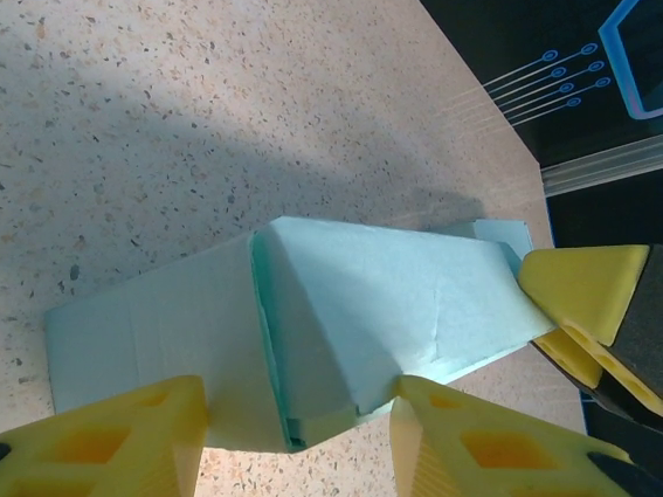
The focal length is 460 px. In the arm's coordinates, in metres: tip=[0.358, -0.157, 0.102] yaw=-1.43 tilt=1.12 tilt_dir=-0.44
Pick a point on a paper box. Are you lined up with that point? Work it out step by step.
Paper box: pixel (360, 305)
Where the gripper would land if it went straight down: (294, 401)
Error right in the picture ~ 0.006 m
Error up in the picture ~ 0.019 m
Picture right, in the arm's axes = (cos(yaw), sin(yaw)) = (cos(-1.43), sin(-1.43)) = (0.140, -0.990)
Picture up, in the arm's axes = (-sin(yaw), cos(yaw)) = (0.990, 0.140)
Move = error right * picture right + error up * picture up = 0.006 * (0.140, -0.990) + 0.019 * (0.990, 0.140) = (0.020, -0.003) m
New position = tip + move = (0.358, -0.157) + (0.020, -0.003) = (0.378, -0.160) m
Distance to move = sqrt(0.020**2 + (-0.003)**2) = 0.02022 m
Lined up (within 0.02 m)? 0.02022 >= 0.02, so no
